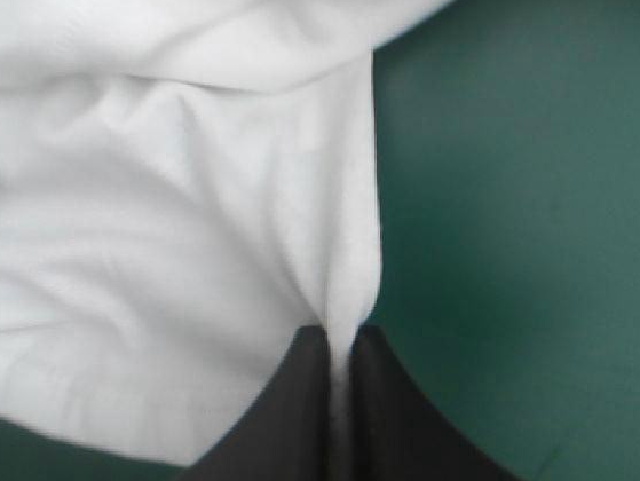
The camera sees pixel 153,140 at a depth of 0.16 metres.
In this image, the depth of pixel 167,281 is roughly 0.17 metres.
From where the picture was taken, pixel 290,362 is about 0.10 metres away.
